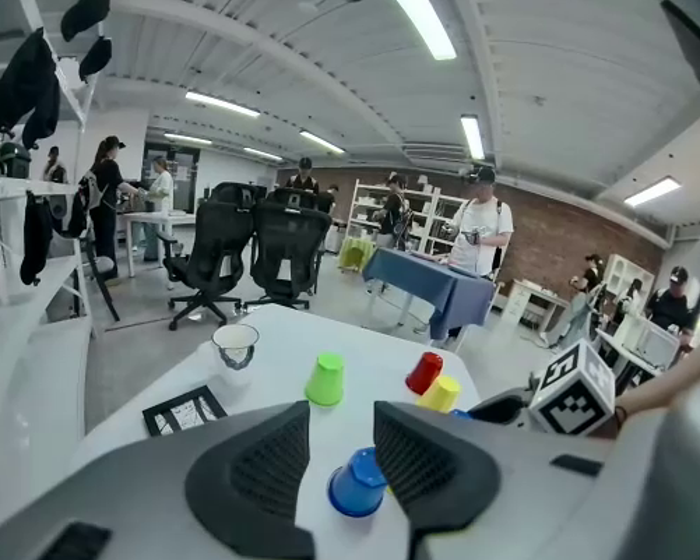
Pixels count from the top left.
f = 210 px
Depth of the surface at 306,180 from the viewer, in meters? That's 2.827m.
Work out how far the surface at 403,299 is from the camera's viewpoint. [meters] Close to 3.206m.
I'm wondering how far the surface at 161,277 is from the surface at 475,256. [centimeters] Just about 347.6cm.
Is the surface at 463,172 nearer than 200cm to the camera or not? Nope
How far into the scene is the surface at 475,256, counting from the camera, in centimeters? Maybe 172.2cm.
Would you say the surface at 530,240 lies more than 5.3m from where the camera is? Nope
